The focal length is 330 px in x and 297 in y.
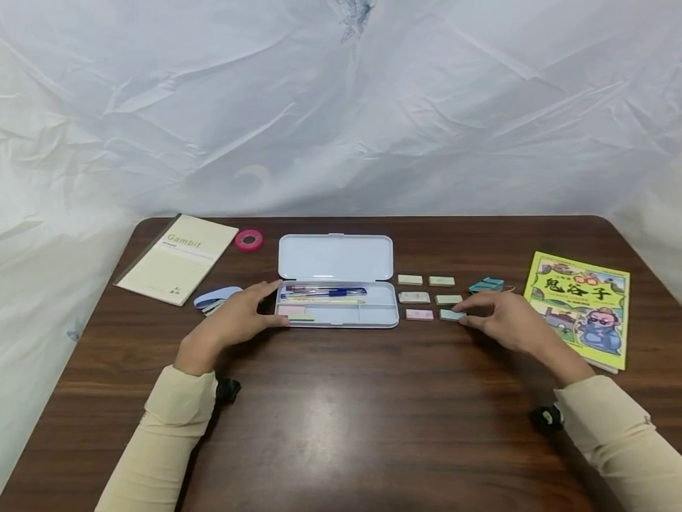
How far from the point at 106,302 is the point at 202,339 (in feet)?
0.931

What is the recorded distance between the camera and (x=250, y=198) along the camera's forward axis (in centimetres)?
66.9

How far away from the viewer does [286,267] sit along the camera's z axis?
574 mm

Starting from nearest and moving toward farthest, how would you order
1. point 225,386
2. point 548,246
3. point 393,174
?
point 225,386
point 393,174
point 548,246

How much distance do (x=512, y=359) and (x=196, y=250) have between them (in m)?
0.575

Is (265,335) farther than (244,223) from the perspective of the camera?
No

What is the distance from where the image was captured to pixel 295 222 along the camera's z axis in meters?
0.712

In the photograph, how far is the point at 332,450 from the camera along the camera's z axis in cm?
42.5

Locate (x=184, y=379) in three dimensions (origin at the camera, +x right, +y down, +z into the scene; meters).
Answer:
(-0.182, 0.159, 0.371)

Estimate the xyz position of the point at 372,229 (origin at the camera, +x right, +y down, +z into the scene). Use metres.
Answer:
(0.065, -0.061, 0.690)

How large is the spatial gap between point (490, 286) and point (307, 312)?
31.6cm

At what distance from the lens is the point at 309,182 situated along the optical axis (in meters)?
0.618

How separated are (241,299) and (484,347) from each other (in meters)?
0.373

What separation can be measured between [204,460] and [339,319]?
0.904 ft

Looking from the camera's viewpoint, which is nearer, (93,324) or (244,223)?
(93,324)

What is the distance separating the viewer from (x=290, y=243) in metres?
0.578

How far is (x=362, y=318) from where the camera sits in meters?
0.537

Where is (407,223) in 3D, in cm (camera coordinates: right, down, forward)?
(14.1, -7.6, 71.3)

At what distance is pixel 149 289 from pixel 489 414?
1.885 ft

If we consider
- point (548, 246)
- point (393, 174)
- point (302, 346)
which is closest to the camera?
point (302, 346)

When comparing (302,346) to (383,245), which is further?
(383,245)

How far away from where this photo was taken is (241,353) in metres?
0.504

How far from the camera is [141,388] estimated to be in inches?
17.74
